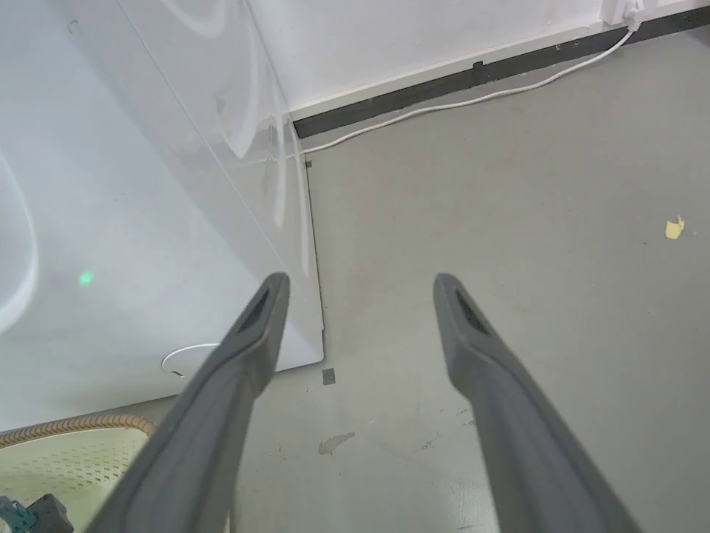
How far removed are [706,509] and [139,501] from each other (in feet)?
1.598

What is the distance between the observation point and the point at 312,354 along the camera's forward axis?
435 mm

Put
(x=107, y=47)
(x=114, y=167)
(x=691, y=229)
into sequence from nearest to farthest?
(x=107, y=47) → (x=114, y=167) → (x=691, y=229)

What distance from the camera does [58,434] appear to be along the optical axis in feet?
1.125

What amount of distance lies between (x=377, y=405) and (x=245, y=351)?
1.301 ft

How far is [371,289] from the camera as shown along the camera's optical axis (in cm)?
53.9

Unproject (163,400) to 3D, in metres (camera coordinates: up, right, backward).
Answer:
(-0.180, -0.258, -0.481)

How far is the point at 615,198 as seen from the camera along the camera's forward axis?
1.755 ft

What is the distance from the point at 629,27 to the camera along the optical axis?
67.5 centimetres

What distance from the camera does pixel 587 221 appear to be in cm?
52.3

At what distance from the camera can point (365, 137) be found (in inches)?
29.42

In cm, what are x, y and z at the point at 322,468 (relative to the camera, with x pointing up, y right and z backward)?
(-23.2, -3.8, -41.4)

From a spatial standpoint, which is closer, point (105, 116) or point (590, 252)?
point (105, 116)

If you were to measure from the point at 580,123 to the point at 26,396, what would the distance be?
0.911 metres

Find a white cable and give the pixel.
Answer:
(472, 100)

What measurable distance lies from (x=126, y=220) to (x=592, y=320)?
50.1cm

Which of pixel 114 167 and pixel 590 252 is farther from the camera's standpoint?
pixel 590 252

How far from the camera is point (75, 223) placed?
22.4 centimetres
